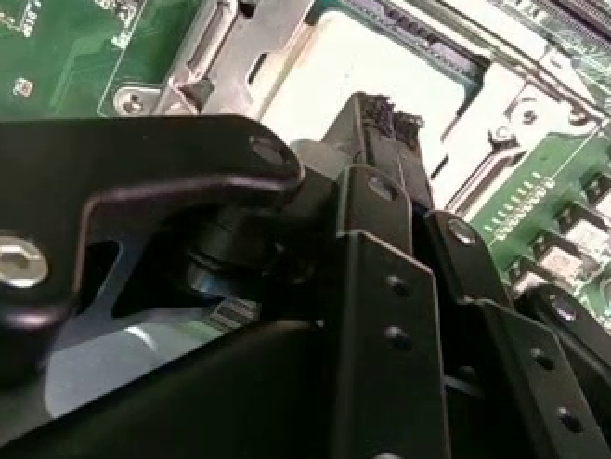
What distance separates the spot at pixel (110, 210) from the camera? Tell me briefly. 0.09 m from the camera.
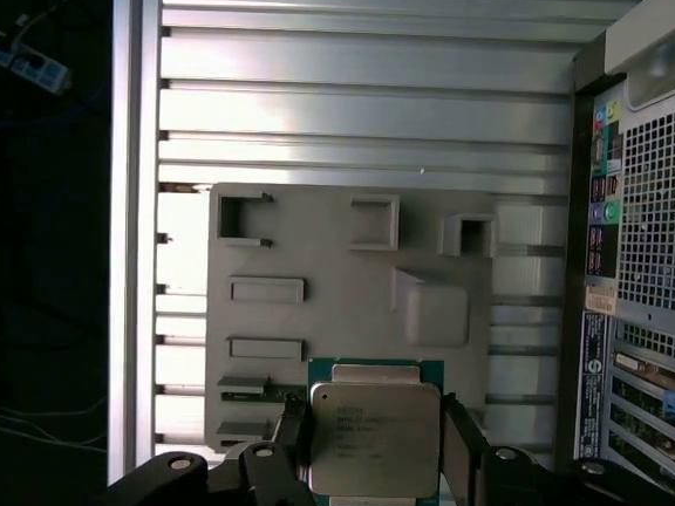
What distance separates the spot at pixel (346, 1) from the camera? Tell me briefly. 0.36 m from the camera.
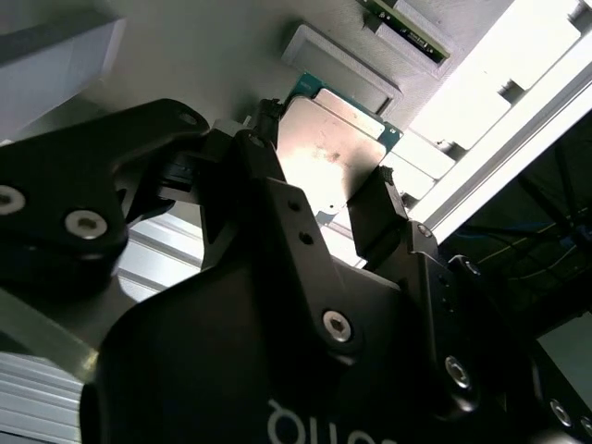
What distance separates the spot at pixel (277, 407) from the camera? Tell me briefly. 0.06 m from the camera.
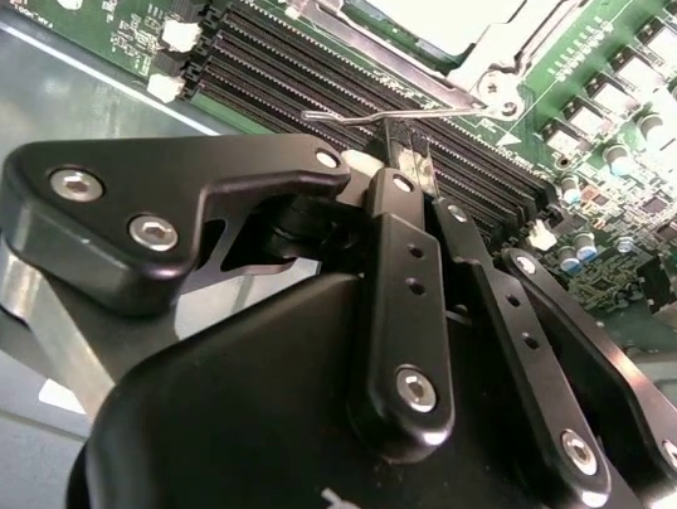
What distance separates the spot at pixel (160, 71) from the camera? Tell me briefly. 0.17 m from the camera.
